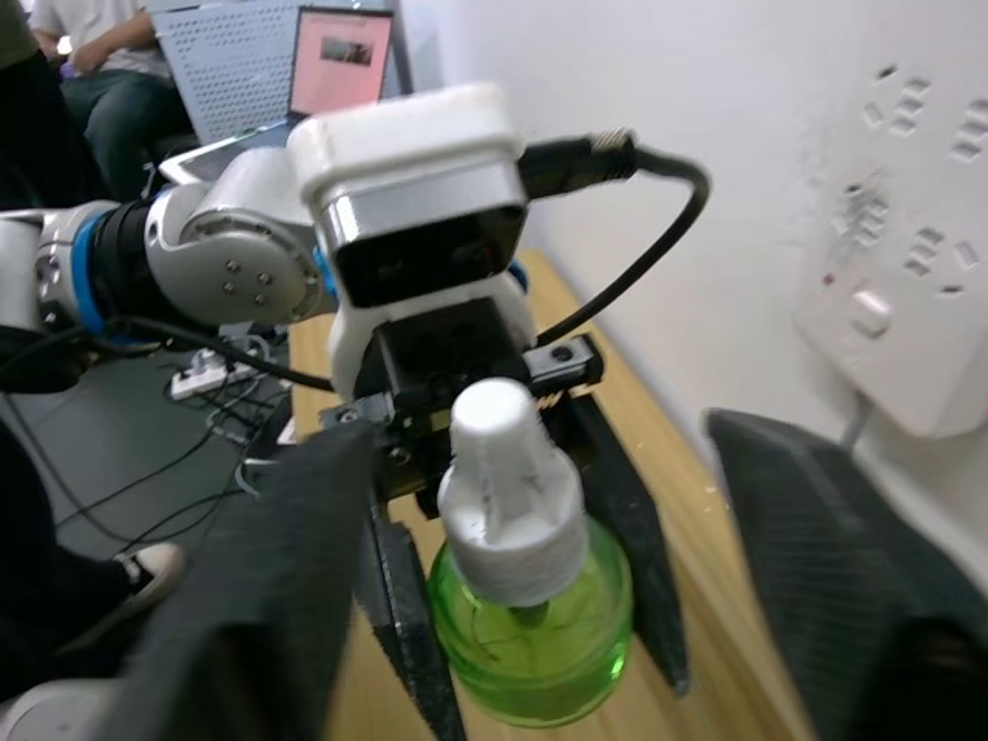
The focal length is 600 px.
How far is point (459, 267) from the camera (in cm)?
14.7
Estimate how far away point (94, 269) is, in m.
0.257
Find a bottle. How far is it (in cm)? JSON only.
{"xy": [530, 579], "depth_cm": 10.8}
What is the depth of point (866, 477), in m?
0.075
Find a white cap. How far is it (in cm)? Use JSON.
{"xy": [510, 490], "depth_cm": 10.2}
